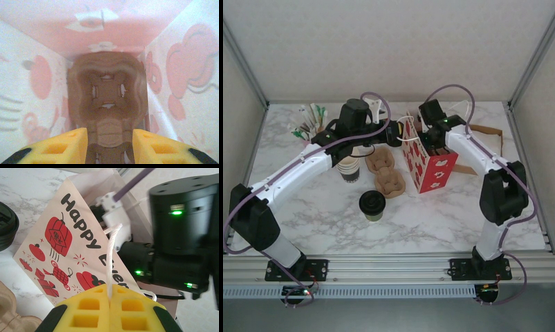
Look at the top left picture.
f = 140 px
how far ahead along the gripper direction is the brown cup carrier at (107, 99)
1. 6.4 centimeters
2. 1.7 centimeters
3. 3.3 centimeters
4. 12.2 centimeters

4.

